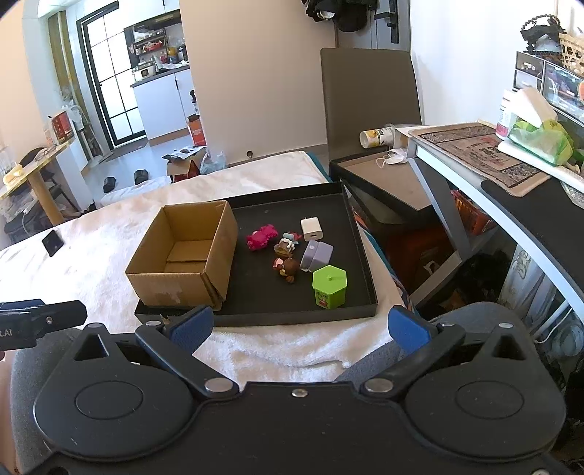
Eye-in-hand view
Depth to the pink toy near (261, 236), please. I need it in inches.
Approximately 20.8 inches
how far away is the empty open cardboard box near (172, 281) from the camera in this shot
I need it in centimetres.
Approximately 37.9 centimetres
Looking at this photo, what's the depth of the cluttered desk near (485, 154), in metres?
Approximately 0.313 metres
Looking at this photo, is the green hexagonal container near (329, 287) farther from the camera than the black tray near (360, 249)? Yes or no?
No
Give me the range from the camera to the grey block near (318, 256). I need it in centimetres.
Approximately 45.9 centimetres
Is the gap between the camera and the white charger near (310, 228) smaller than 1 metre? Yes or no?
Yes
